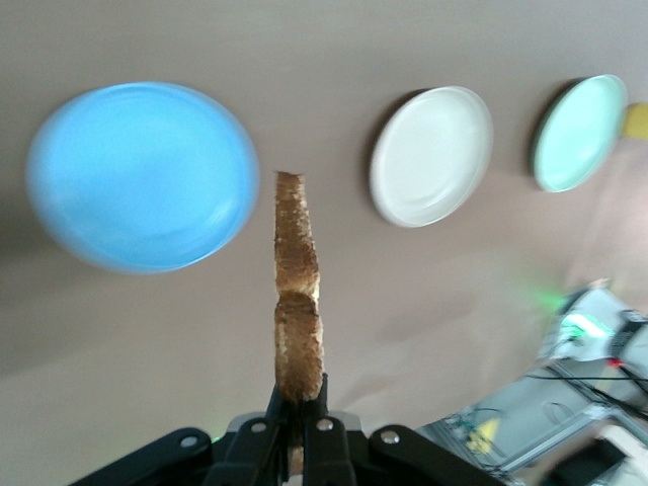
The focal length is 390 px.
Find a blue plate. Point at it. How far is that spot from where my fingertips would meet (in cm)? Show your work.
Where the fingertips would meet: pixel (302, 395), depth ~ 16.4 cm
Blue plate: pixel (143, 169), depth ~ 40.1 cm
Ahead = object depth - fingertip depth = 40.1 - 16.4 = 23.7 cm
Right of the fingertips ~ -17.9 cm
Down from the fingertips ~ -14.2 cm
Total distance = sqrt(ahead**2 + right**2 + down**2) = sqrt(23.7**2 + (-17.9)**2 + (-14.2)**2) = 32.9 cm
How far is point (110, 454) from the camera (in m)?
0.559
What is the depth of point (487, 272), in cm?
77.4
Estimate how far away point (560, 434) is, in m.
1.592
